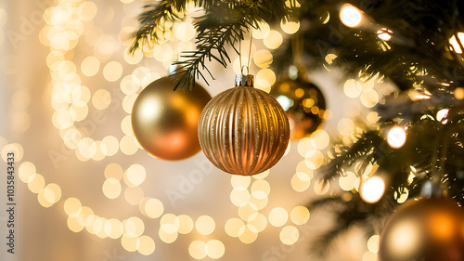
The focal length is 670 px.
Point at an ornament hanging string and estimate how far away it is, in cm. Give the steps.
Location: (249, 54)
Edge pixels: (243, 74), (250, 27)
Apparent span = √((250 - 243)² + (74 - 27)²) = 48 px
Real span ≈ 3.8 cm
Depth = focal length · real span / apparent span = 670 · 3.8 / 48 = 53.0 cm
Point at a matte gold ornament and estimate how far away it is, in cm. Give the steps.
Location: (243, 129)
Edge pixels: (238, 75), (248, 175)
Apparent span = √((248 - 238)² + (175 - 75)²) = 100 px
Real span ≈ 7.6 cm
Depth = focal length · real span / apparent span = 670 · 7.6 / 100 = 50.9 cm
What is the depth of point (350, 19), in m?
0.507
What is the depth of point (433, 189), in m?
0.434
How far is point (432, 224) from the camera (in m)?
0.418
